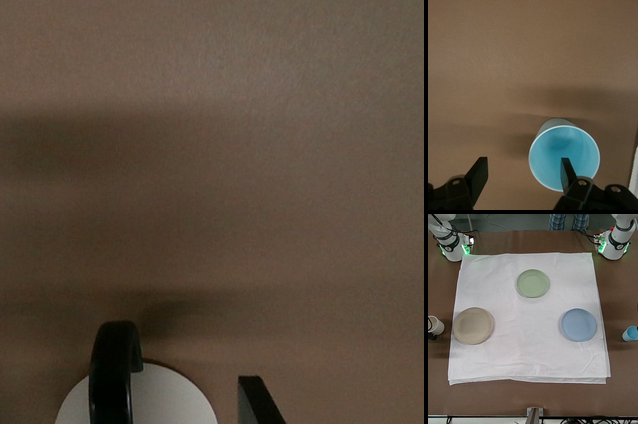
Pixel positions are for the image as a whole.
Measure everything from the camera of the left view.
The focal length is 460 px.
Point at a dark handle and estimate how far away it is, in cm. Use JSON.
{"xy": [114, 386], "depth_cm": 17.1}
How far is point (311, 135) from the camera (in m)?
0.21
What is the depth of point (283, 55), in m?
0.20
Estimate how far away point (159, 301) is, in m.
0.23
